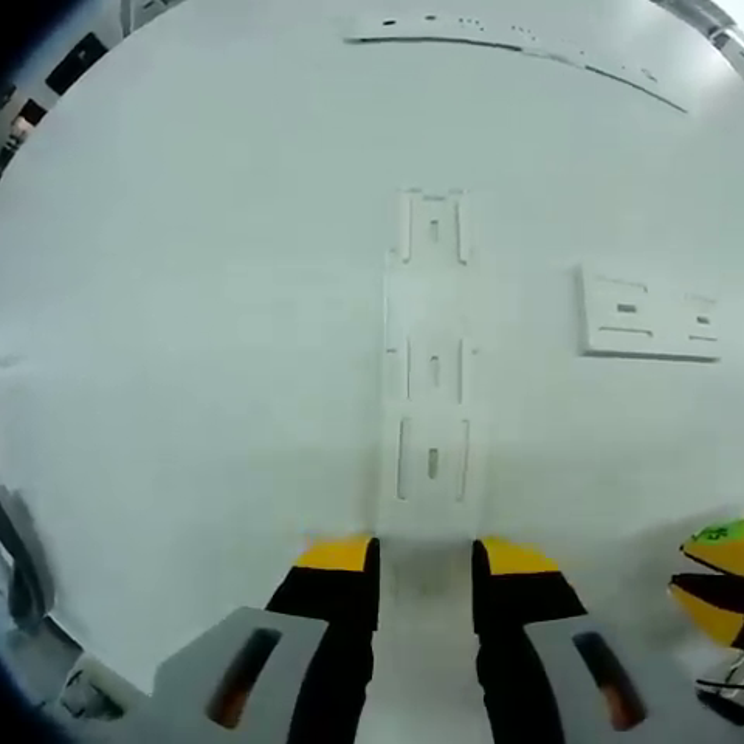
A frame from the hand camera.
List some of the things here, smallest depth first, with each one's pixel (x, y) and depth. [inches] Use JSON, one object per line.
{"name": "white rectangular plastic block", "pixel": [433, 456], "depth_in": 4.9}
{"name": "white rectangular plastic block", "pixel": [434, 369], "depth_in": 4.9}
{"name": "white rectangular plastic block", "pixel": [623, 313], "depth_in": 4.9}
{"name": "white rectangular plastic block", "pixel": [433, 223], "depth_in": 4.9}

